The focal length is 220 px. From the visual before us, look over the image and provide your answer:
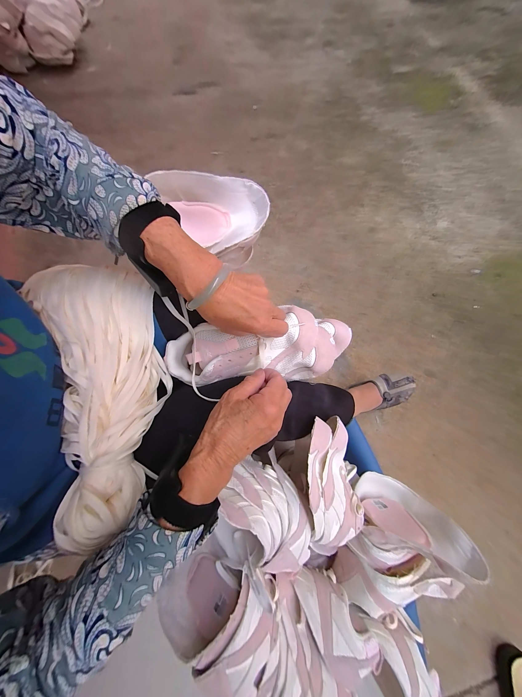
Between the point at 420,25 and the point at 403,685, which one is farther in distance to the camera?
the point at 420,25

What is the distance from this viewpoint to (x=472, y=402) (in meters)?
0.683

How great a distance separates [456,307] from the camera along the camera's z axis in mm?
769

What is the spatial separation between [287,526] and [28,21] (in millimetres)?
2175

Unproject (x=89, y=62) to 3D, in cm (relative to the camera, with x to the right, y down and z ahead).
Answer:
(-92.2, -153.6, 120.3)

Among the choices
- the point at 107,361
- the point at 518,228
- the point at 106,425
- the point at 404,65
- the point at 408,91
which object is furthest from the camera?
the point at 404,65

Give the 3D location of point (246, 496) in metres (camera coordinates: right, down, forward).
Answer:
(-0.022, 0.218, 0.331)

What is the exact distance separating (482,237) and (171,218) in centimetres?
115.6

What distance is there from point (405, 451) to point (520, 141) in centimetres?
141.9

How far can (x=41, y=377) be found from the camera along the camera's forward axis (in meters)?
0.241

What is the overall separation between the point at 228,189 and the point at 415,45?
189.4 centimetres

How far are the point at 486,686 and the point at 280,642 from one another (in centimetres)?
65.1

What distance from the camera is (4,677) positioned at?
0.147m

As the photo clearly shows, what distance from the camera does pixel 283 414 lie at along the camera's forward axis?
0.825 feet

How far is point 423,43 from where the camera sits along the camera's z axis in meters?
1.237

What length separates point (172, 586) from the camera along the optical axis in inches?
16.56

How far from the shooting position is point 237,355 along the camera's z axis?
12.81 inches

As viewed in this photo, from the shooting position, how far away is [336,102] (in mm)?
1036

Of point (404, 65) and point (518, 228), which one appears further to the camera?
point (404, 65)

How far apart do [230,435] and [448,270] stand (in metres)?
1.006

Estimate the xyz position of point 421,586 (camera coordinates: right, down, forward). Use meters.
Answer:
(0.270, 0.401, 0.377)

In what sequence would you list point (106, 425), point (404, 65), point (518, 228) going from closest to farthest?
point (106, 425) → point (518, 228) → point (404, 65)
